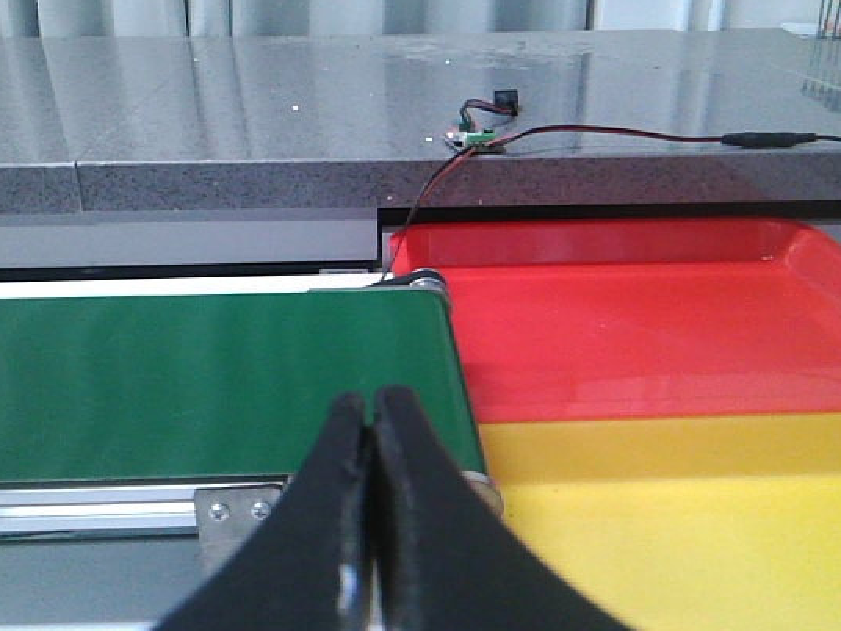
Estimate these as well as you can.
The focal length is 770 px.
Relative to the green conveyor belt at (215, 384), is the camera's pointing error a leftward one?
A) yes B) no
B
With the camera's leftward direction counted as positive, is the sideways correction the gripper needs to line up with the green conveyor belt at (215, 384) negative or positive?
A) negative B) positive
B
